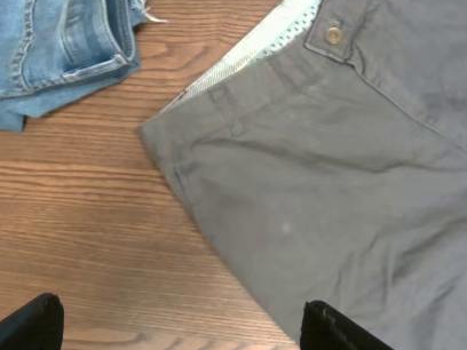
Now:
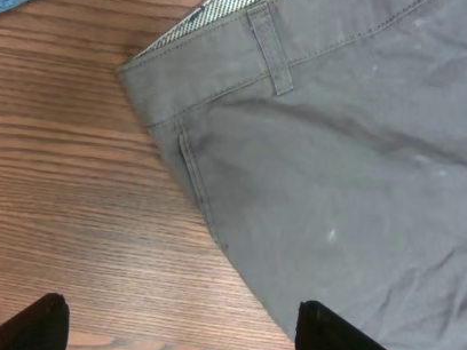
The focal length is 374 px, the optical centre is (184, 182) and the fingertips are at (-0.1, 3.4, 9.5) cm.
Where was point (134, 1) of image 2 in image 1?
[146, 92]
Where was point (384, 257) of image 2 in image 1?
[327, 244]
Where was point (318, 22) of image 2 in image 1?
[251, 92]
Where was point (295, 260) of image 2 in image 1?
[265, 251]
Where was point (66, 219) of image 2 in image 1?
[104, 233]
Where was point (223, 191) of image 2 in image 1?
[208, 202]
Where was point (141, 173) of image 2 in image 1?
[154, 196]
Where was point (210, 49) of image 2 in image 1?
[190, 112]
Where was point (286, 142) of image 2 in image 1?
[244, 164]
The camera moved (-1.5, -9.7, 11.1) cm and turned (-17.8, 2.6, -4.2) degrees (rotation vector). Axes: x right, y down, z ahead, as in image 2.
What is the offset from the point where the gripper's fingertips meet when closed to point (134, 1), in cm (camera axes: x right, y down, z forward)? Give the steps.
Same point in image 1: (146, 92)
Lens distortion: small
Without the rotation = (146, 92) rotated by (17.8, -2.6, 4.2) degrees = (134, -50)
Shift in y = -50 − 1 = -51 px
Pixels from centre = -50 − 182 = -232 px
Depth = (focal length × move down − pixels from centre × move ahead) ÷ shift = (374 × (-9.7) − (-232) × 11.1) ÷ (-51) = (-3627.8 − (-2575.2)) ÷ (-51) = -1052.6 ÷ (-51) = 20.6 cm
Right of the camera = (x − centre x) × depth ÷ focal length = (134 − 184) × 20.6 ÷ 374 = -2.8 cm
Down from the camera = (y − centre y) × depth ÷ focal length = (1 − 182) × 20.6 ÷ 374 = -10.0 cm
Offset = (right, down, depth) − fingertips = (-2.8, -10.0, 20.6) − (-0.1, 3.4, 9.5) = (-2.7, -13.4, 11.1) cm
Between the fingers? no
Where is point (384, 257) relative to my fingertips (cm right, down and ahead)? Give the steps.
Same point in image 1: (327, 244)
Lens distortion: small
Without the rotation = (327, 244) rotated by (17.8, -2.6, 4.2) degrees = (306, 136)
Shift in y = 136 − 257 = -121 px
Pixels from centre = 136 − 182 = -46 px
Depth = (focal length × move down − pixels from centre × move ahead) ÷ shift = (374 × (-9.7) − (-46) × 11.1) ÷ (-121) = (-3627.8 − (-510.6)) ÷ (-121) = -3117.2 ÷ (-121) = 25.8 cm
Right of the camera = (x − centre x) × depth ÷ focal length = (384 − 184) × 25.8 ÷ 374 = 13.8 cm
Down from the camera = (y − centre y) × depth ÷ focal length = (257 − 182) × 25.8 ÷ 374 = 5.2 cm
Offset = (right, down, depth) − fingertips = (13.8, 5.2, 25.8) − (-0.1, 3.4, 9.5) = (13.9, 1.8, 16.3) cm
Between the fingers? no
